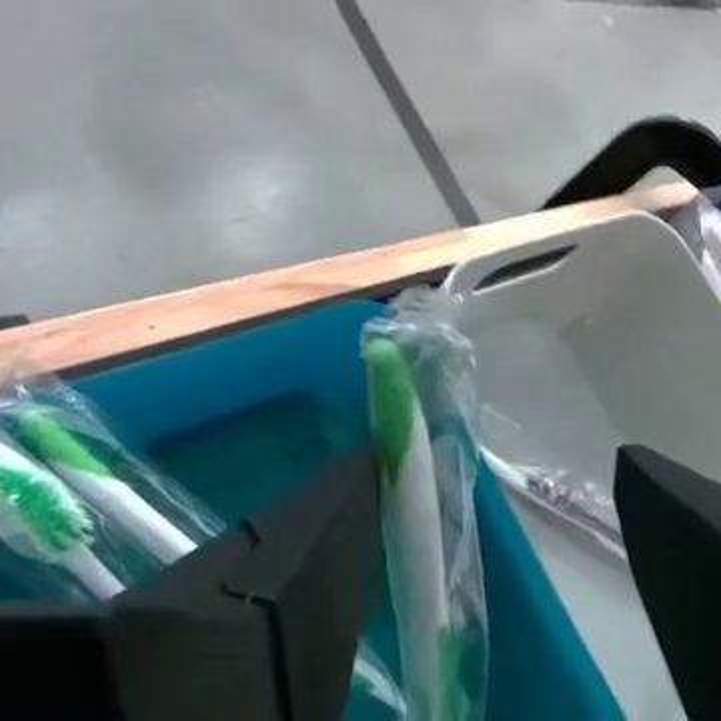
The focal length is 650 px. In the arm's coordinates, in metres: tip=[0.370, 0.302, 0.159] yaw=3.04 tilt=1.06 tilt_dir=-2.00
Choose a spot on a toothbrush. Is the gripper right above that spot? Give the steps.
Toothbrush: pixel (21, 499)
Going straight down, the gripper lands at: (260, 639)
Gap right in the image ≈ -0.070 m
Gap up in the image ≈ 0.002 m
Image right, in the arm's axes = (cos(yaw), sin(yaw)) = (cos(3.04), sin(3.04)) = (-0.995, 0.101)
Image up, in the arm's axes = (-sin(yaw), cos(yaw)) = (-0.101, -0.995)
Move = gap right × image right + gap up × image up = -0.070 × (-0.995, 0.101) + 0.002 × (-0.101, -0.995) = (0.069, -0.009) m
Goal = tip + move = (0.370, 0.302) + (0.069, -0.009) = (0.439, 0.293) m
Length of the move = √(0.069² + (-0.009)²) = 0.070 m
Lined up (within 0.02 m)? 0.070 ≥ 0.02, so no
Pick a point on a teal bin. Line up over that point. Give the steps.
Teal bin: pixel (239, 409)
Going straight down, the gripper lands at: (260, 639)
Gap right in the image ≈ -0.025 m
Gap up in the image ≈ 0.065 m
Image right, in the arm's axes = (cos(yaw), sin(yaw)) = (cos(3.04), sin(3.04)) = (-0.995, 0.101)
Image up, in the arm's axes = (-sin(yaw), cos(yaw)) = (-0.101, -0.995)
Move = gap right × image right + gap up × image up = -0.025 × (-0.995, 0.101) + 0.065 × (-0.101, -0.995) = (0.018, -0.067) m
Goal = tip + move = (0.370, 0.302) + (0.018, -0.067) = (0.388, 0.235) m
Length of the move = √(0.018² + (-0.067)²) = 0.069 m
Lined up before moving (within 0.02 m)? 0.069 ≥ 0.02, so no
